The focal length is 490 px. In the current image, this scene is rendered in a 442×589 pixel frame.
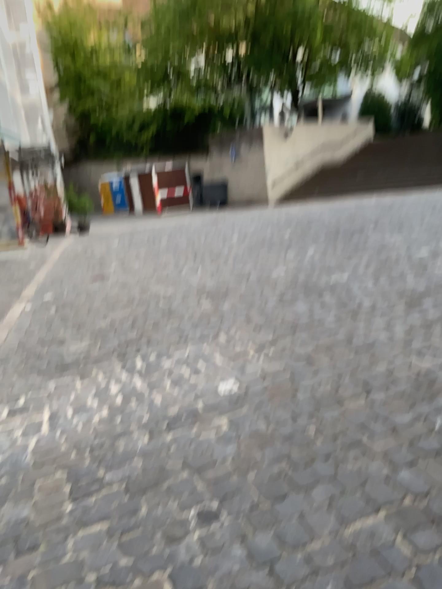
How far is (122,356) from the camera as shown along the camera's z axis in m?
4.09

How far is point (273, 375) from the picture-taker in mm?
3209

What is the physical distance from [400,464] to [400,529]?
381 mm

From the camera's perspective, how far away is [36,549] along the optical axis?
6.60 feet

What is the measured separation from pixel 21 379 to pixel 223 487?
7.53 feet

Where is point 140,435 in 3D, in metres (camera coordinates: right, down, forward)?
(-0.45, 0.79, 2.75)

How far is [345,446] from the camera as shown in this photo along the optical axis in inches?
92.3

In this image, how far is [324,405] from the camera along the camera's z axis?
2.73 m

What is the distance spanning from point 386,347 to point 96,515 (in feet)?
7.12

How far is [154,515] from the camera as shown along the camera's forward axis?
6.91 feet

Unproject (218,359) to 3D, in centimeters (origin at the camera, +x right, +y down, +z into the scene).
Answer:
(-2, 49, 366)

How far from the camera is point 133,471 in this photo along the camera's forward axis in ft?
7.95

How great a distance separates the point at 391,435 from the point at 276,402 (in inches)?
27.1

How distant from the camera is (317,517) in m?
1.93

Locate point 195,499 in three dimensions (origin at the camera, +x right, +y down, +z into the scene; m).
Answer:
(-0.11, 0.90, 2.16)

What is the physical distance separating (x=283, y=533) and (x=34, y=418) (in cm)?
190

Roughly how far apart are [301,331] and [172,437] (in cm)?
174

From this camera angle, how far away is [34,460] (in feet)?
8.71
